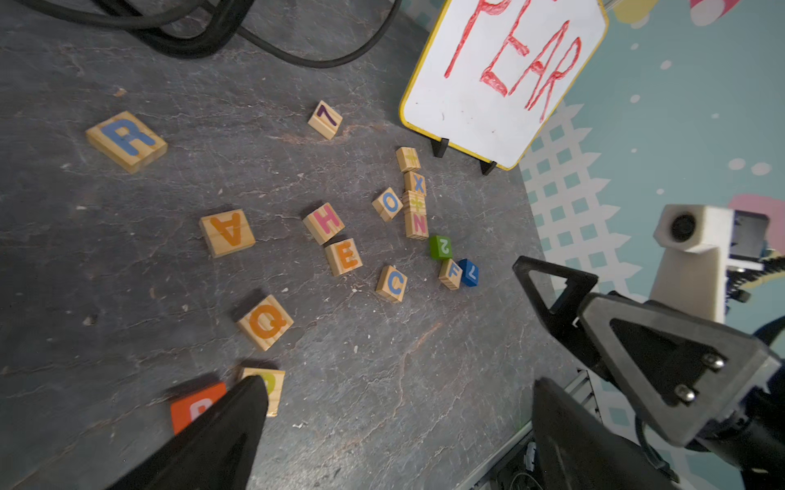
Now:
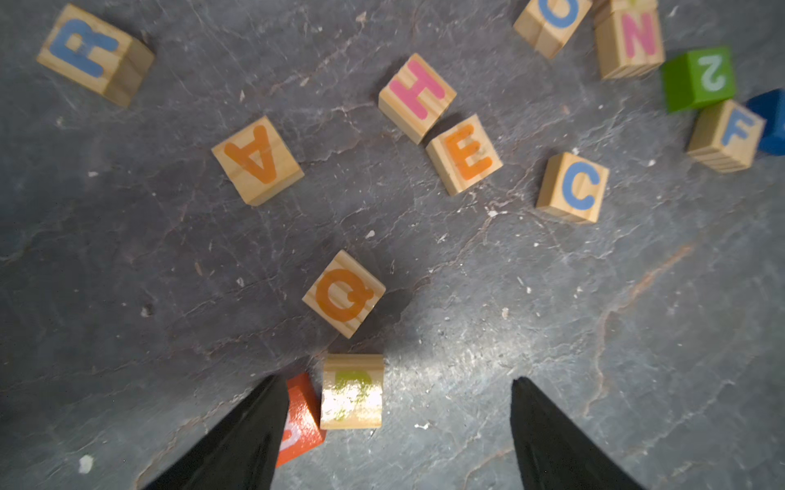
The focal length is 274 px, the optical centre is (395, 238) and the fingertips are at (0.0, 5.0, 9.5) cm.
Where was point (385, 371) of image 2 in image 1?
[281, 382]
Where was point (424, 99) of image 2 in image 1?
[329, 224]
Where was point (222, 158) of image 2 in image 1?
[207, 224]
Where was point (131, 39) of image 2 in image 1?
[164, 143]
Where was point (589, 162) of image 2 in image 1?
[399, 272]
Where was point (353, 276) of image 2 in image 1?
[276, 310]
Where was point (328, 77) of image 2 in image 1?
[277, 197]
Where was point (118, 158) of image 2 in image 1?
[110, 203]
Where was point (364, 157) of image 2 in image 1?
[289, 244]
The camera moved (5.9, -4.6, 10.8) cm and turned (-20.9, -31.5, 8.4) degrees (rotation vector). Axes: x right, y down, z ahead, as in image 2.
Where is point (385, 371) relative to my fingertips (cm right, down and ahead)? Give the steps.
In image 1: (281, 382)
Lens distortion: small
With the camera's turn undone = (281, 382) rotated by (20.9, 31.5, -8.4) degrees = (454, 268)
Parallax in y = 268 - 371 = -103 px
Pixels from centre = 268 - 238 = 30 px
Depth = (focal length * move down - pixels from centre * move ahead) / parallax = (274 * (-4.6) - 30 * 10.8) / (-103) = (-1260.4 - 324) / (-103) = -1584.4 / (-103) = 15.4 cm
Right of the camera ~ -0.6 cm
Down from the camera ~ 7.0 cm
Offset = (right, down, depth) - fingertips = (-0.6, 7.0, 15.4) - (0.0, 5.0, 9.5) = (-0.6, 2.0, 5.9) cm
Between the fingers? no
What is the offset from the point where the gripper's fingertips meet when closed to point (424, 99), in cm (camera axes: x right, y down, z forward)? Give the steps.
In image 1: (329, 224)
Lens distortion: small
With the camera's turn undone = (329, 224) rotated by (20.9, 31.5, -8.4) degrees = (476, 112)
Parallax in x = 476 - 424 = 52 px
Pixels from centre = 476 - 395 = 81 px
Depth = (focal length * move right - pixels from centre * move ahead) / parallax = (274 * 5.9 - 81 * 10.8) / 52 = (1616.6 - 874.8) / 52 = 741.8 / 52 = 14.3 cm
Right of the camera ~ 1.5 cm
Down from the camera ~ -6.8 cm
Offset = (right, down, depth) - fingertips = (1.5, -6.8, 14.3) - (0.0, 5.0, 9.5) = (1.5, -11.8, 4.8) cm
Between the fingers? no
